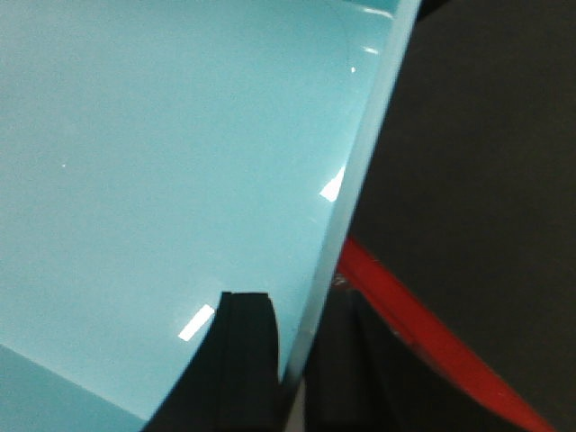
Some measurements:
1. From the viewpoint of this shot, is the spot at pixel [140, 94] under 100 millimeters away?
no
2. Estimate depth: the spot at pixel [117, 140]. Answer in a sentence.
In camera coordinates, the spot at pixel [117, 140] has a depth of 211 millimeters.
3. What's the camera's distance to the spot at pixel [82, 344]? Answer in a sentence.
By my estimate, the spot at pixel [82, 344] is 199 millimeters from the camera.
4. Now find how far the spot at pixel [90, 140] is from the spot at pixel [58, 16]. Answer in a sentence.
The Euclidean distance from the spot at pixel [58, 16] to the spot at pixel [90, 140] measures 70 millimeters.
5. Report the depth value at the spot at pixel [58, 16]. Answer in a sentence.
The range from the camera to the spot at pixel [58, 16] is 228 millimeters.
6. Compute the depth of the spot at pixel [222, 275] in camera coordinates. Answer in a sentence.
Relative to the camera, the spot at pixel [222, 275] sits at a depth of 183 millimeters.
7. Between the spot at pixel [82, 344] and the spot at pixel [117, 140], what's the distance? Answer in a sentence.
The actual distance between the spot at pixel [82, 344] and the spot at pixel [117, 140] is close to 93 millimeters.
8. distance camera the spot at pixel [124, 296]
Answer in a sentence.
The camera depth at the spot at pixel [124, 296] is 199 millimeters.
